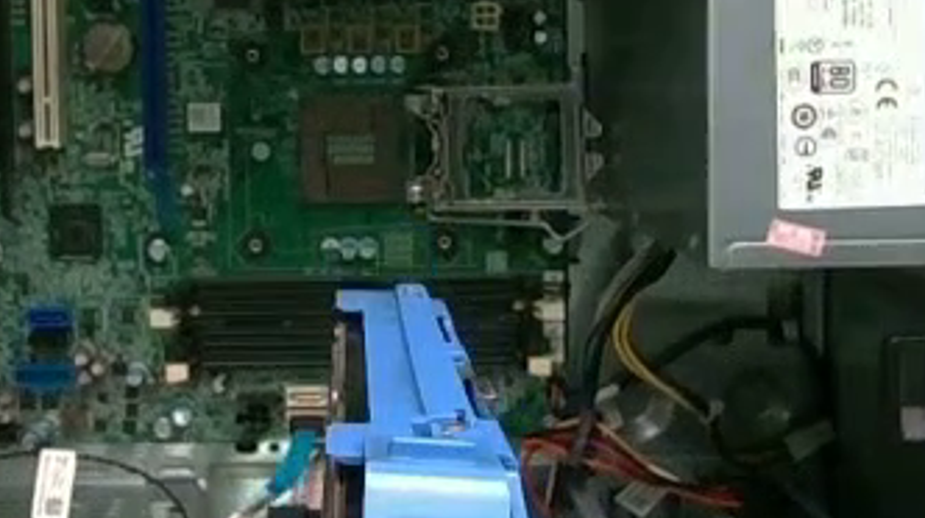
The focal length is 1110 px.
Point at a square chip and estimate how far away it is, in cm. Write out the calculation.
Position in the image: (352, 135)
Edge pixels: (353, 96), (353, 201)
Span in pixels = 201 - 96 = 105 px
Actual span ~ 4.1 cm
Distance = focal length * actual span / span in pixels = 1110 * 4.1 / 105 = 43.3 cm
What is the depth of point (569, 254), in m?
0.444
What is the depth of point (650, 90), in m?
0.348
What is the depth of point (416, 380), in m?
0.178
